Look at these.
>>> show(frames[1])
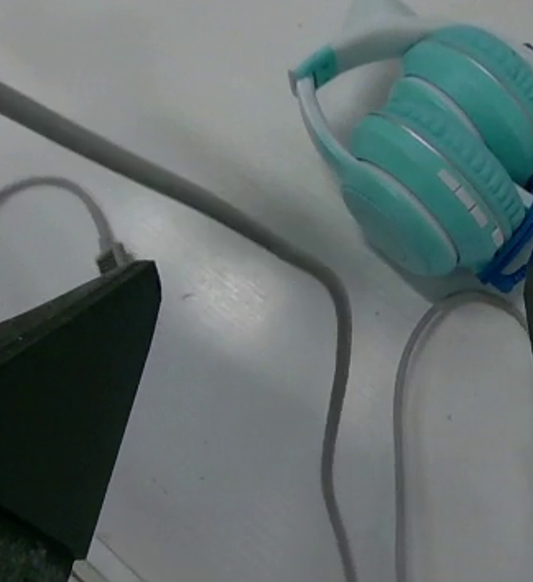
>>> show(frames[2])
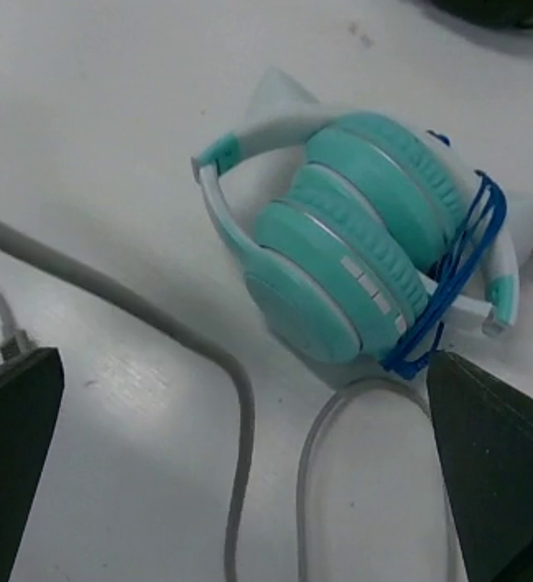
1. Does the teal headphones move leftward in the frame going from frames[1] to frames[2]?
yes
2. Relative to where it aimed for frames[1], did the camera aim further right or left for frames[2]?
right
